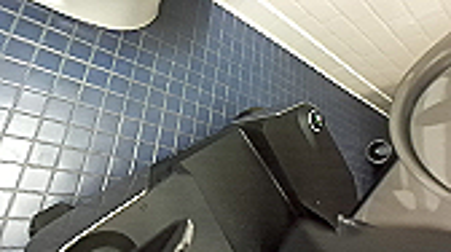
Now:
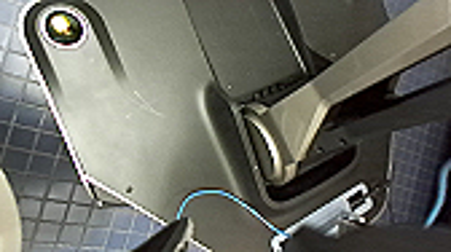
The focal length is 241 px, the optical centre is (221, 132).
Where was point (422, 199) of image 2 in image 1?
out of view
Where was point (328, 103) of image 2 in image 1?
out of view
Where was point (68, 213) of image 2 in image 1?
out of view
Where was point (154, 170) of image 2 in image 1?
out of view
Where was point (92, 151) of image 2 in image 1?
out of view
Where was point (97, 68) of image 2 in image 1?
out of view
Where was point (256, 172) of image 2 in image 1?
out of view
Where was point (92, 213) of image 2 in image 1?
out of view
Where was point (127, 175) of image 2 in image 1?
out of view
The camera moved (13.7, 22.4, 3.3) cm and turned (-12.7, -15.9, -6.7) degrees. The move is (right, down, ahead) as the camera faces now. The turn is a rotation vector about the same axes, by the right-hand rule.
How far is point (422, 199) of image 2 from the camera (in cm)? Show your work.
Same point in image 1: out of view, so can't triangulate
Depth ≈ 105.1 cm
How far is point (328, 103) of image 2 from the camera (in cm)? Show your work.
Same point in image 1: out of view, so can't triangulate
Depth ≈ 24.5 cm
